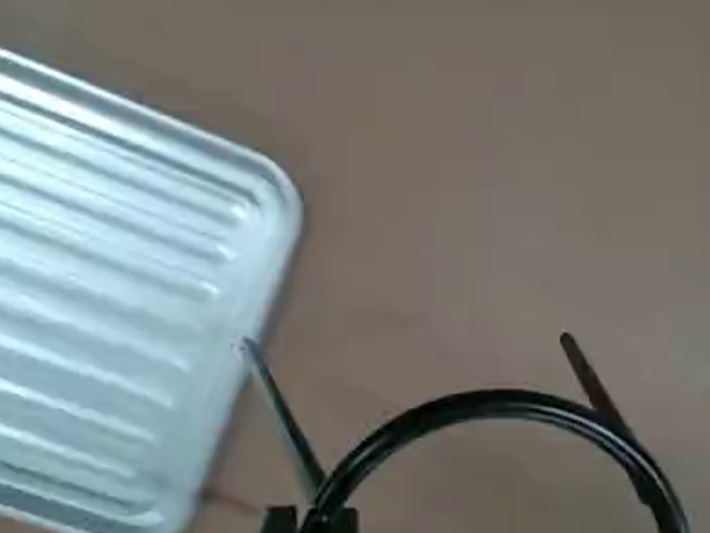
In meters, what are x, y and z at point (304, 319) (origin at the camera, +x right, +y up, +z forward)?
(-0.025, -0.027, 0.350)

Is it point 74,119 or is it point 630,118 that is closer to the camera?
point 74,119

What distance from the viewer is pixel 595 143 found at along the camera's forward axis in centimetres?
36.9

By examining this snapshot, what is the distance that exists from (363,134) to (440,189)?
4.7cm

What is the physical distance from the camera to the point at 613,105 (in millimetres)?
371

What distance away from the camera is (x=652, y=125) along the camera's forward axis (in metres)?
0.373

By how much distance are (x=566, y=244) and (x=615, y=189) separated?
3.9 centimetres

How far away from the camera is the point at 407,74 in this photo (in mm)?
356

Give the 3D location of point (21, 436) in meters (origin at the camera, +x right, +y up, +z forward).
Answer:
(-0.158, -0.080, 0.328)

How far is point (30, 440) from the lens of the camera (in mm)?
328

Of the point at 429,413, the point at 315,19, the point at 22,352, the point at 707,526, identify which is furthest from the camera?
the point at 707,526

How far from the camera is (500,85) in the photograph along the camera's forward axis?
363 millimetres

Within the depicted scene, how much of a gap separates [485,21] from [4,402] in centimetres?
29.7

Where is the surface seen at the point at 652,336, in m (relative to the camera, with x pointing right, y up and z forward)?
(0.157, -0.037, 0.374)

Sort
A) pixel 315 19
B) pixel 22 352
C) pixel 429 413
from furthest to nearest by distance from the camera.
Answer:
1. pixel 315 19
2. pixel 22 352
3. pixel 429 413

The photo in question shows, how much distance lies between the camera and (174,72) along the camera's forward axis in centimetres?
34.1

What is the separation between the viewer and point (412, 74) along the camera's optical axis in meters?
0.357

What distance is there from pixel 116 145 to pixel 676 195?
28.4 cm

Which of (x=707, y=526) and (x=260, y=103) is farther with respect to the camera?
(x=707, y=526)

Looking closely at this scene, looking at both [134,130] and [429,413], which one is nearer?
[429,413]

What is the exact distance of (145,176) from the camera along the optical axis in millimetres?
337

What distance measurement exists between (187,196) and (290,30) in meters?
0.094

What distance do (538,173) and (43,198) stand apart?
241 mm
